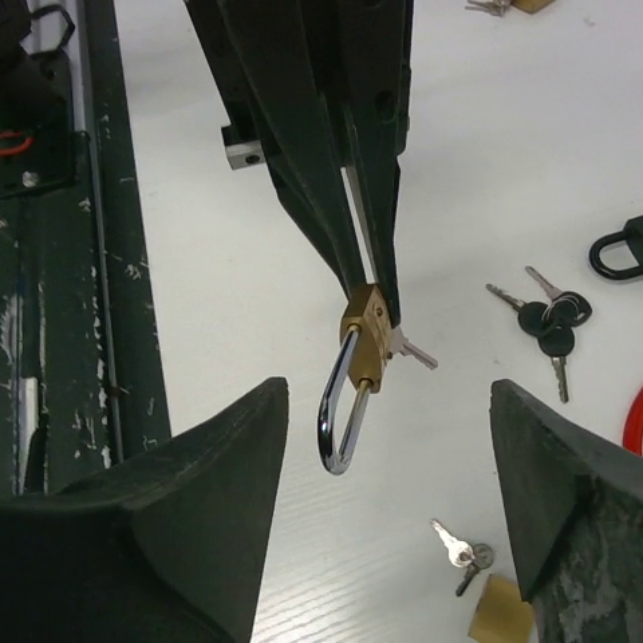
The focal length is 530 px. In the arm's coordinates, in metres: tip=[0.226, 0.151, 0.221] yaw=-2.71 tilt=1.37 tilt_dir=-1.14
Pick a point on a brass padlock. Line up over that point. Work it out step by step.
Brass padlock: at (365, 318)
Spot straight below the gripper: (401, 514)
Offset right in the picture ≈ -0.008 m
Offset up in the picture ≈ 0.028 m
Picture right, in the arm's axes = (cos(yaw), sin(yaw)) = (cos(-2.71), sin(-2.71)) = (-0.908, -0.418)
Picture up, in the arm's axes = (-sin(yaw), cos(yaw)) = (0.418, -0.908)
Move = offset right · picture right + offset up · picture up = -0.008 · (-0.908, -0.418) + 0.028 · (0.418, -0.908) = (0.019, -0.022) m
Target = tip + move = (0.226, 0.151) + (0.019, -0.022) = (0.245, 0.129) m
Distance to move = √(0.019² + (-0.022)²) = 0.029 m
Lined up before the move (within 0.02 m)? 0.029 ≥ 0.02, so no
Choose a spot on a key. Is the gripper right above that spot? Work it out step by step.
Key: at (557, 342)
Spot straight below the gripper: (401, 514)
Offset right in the picture ≈ 0.116 m
Offset up in the picture ≈ 0.118 m
Picture right, in the arm's axes = (cos(yaw), sin(yaw)) = (cos(-2.71), sin(-2.71)) = (-0.908, -0.418)
Picture up, in the arm's axes = (-sin(yaw), cos(yaw)) = (0.418, -0.908)
Move = offset right · picture right + offset up · picture up = 0.116 · (-0.908, -0.418) + 0.118 · (0.418, -0.908) = (-0.056, -0.156) m
Target = tip + move = (0.226, 0.151) + (-0.056, -0.156) = (0.170, -0.005) m
Distance to move = √((-0.056)² + (-0.156)²) = 0.166 m
Lined up (within 0.02 m)? 0.166 ≥ 0.02, so no
